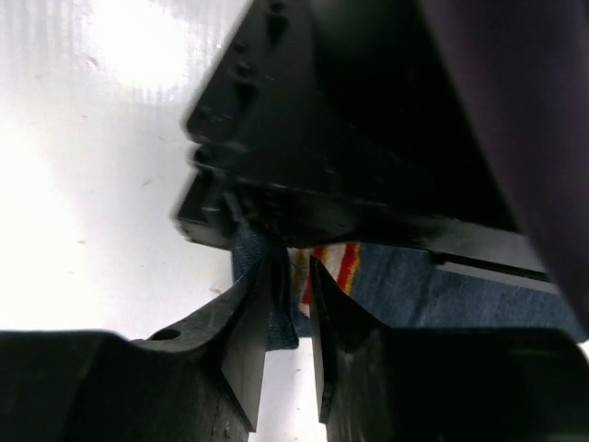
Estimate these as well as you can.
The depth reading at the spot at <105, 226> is 155 mm.
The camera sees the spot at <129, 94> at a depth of 144 mm.
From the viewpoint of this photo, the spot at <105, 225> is 155 mm away.
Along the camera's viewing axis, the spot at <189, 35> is 142 mm out.
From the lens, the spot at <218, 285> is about 171 mm away.
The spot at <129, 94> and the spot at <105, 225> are 56 mm apart.
